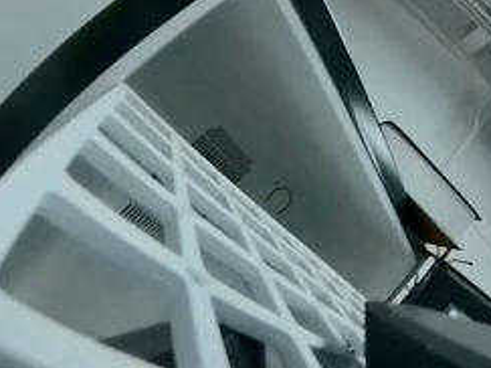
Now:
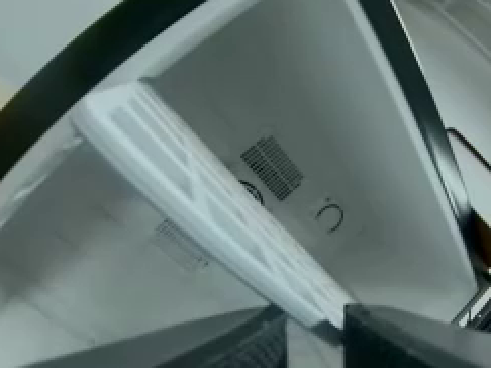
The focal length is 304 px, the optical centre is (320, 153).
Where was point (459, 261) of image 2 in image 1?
[397, 238]
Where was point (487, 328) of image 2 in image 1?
[424, 299]
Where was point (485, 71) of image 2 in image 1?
[430, 45]
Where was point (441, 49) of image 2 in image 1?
[388, 22]
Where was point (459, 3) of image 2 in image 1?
out of view
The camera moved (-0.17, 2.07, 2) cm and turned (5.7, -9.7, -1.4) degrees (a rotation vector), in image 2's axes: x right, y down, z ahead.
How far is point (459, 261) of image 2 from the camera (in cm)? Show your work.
In image 1: (397, 238)
Lens distortion: too large to triangulate
Depth ≈ 28.5 cm
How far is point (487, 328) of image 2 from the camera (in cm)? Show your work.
In image 1: (424, 299)
Lens distortion: too large to triangulate
Depth ≈ 27.2 cm
